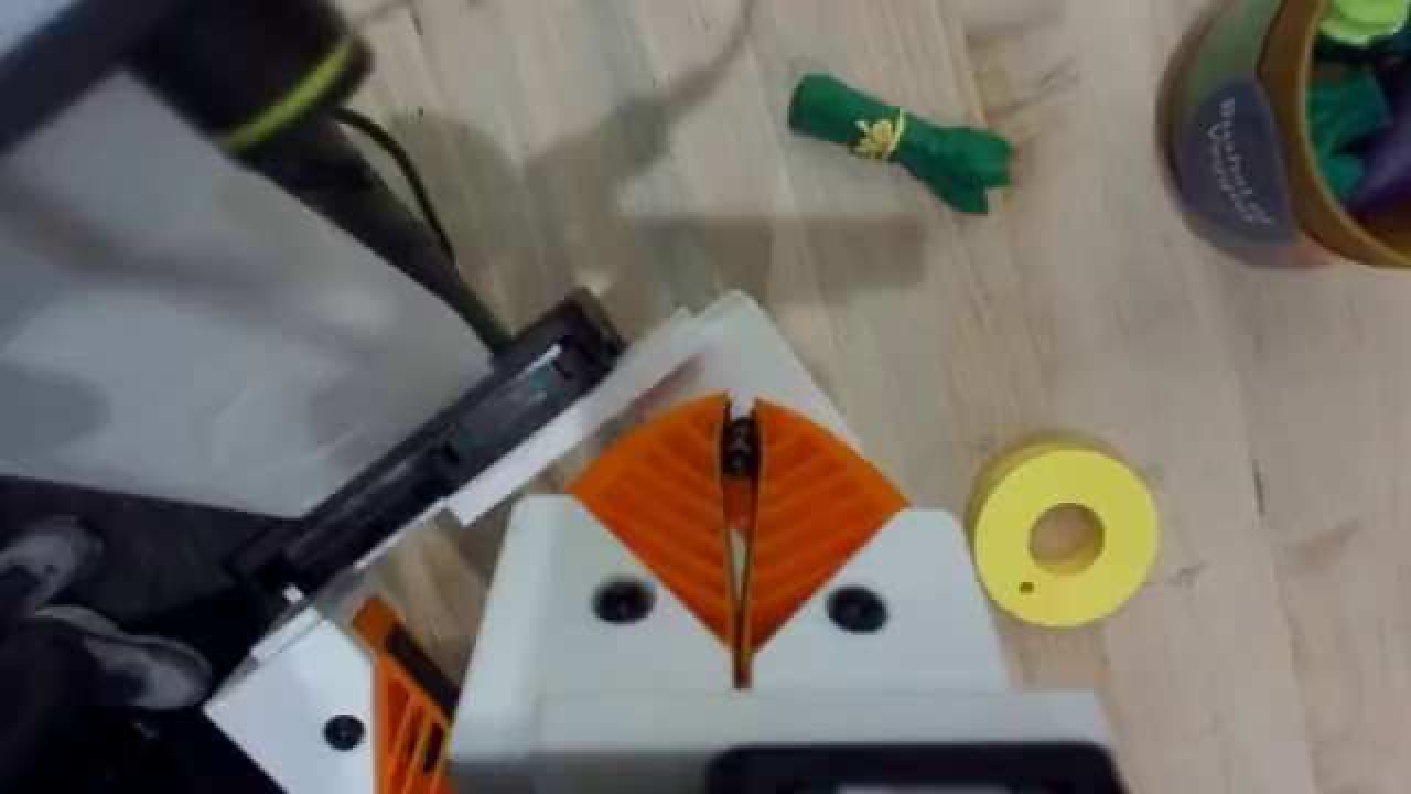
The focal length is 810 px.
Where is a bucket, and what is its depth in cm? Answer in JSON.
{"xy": [1246, 164], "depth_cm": 30.7}
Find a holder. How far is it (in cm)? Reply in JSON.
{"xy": [664, 365], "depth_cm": 18.4}
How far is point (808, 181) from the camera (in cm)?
36.4
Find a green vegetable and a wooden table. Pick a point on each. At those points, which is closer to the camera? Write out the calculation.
Green vegetable: pixel (905, 137), depth ≈ 34.2 cm
Wooden table: pixel (1147, 331), depth ≈ 38.3 cm
Comparison: 34.2 < 38.3
Answer: green vegetable
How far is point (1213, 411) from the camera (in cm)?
39.1
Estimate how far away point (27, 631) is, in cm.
109.3
